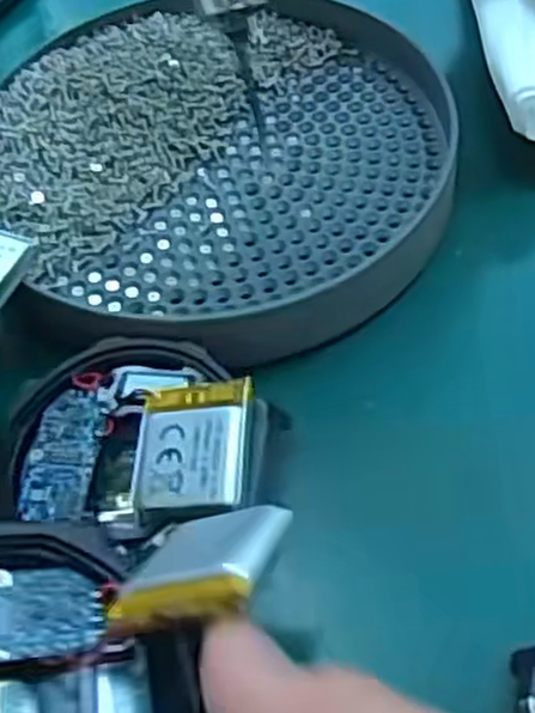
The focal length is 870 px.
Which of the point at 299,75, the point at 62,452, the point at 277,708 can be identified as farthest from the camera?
the point at 299,75

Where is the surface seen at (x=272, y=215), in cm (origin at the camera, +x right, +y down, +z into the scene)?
(0.1, -3.3, 20.2)

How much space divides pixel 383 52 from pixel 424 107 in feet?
0.07

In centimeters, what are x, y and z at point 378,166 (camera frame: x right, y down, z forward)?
(2.7, -4.6, 20.6)

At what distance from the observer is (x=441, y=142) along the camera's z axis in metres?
0.21

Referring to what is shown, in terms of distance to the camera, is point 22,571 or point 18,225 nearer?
point 22,571

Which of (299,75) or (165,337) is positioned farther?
(299,75)

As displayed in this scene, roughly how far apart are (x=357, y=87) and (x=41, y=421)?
0.12 metres

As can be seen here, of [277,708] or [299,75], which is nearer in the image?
[277,708]

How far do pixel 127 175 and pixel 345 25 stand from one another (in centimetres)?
7.5

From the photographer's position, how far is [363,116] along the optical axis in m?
0.22

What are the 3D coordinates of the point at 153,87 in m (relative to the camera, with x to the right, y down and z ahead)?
(-0.029, -0.069, 0.221)

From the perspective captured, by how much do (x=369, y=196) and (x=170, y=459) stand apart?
8.1 centimetres

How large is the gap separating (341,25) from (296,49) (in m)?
0.01

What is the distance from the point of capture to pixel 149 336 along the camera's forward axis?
0.572 ft

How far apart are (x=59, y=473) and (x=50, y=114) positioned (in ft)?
0.31

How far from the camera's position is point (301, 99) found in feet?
0.73

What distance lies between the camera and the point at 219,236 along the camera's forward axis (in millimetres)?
199

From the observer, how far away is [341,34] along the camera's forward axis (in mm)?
233

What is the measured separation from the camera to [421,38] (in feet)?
0.86

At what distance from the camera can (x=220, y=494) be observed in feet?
0.50

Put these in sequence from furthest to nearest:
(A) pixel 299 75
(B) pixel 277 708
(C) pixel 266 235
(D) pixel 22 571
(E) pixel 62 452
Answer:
(A) pixel 299 75
(C) pixel 266 235
(E) pixel 62 452
(D) pixel 22 571
(B) pixel 277 708

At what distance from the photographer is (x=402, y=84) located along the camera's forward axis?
0.728ft
